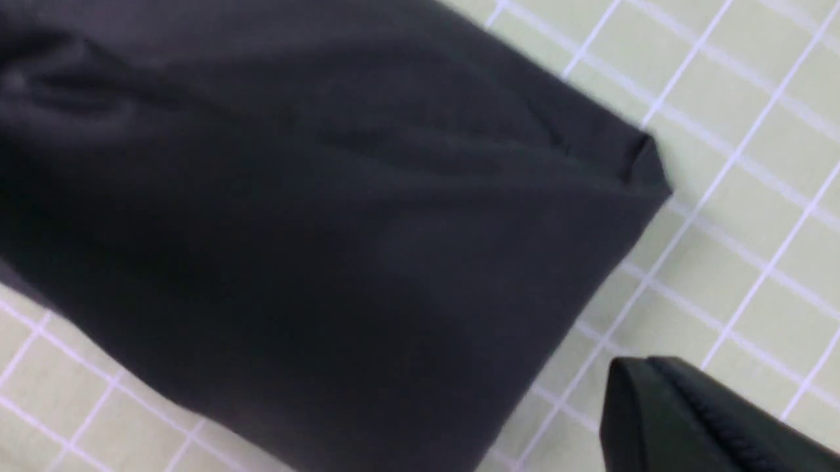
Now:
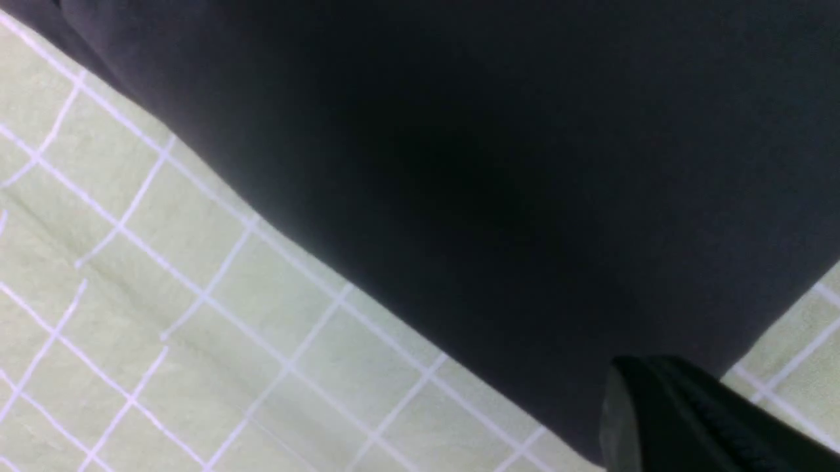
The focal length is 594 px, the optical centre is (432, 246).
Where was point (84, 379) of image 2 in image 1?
out of view
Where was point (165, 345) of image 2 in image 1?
out of view
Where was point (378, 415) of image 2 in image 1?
out of view
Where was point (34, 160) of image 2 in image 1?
out of view
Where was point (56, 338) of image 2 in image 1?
out of view
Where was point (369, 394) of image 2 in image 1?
out of view
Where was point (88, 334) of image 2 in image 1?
out of view
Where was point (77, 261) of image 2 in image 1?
out of view
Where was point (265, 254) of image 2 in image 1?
[126, 405]
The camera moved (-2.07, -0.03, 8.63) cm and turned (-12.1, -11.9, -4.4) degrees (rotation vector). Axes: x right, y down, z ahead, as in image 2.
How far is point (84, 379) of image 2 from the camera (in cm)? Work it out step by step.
Match in image 1: out of view, so can't triangulate
Depth ≈ 26.6 cm
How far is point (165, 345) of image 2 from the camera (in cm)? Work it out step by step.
Match in image 1: out of view, so can't triangulate
Depth ≈ 26.0 cm
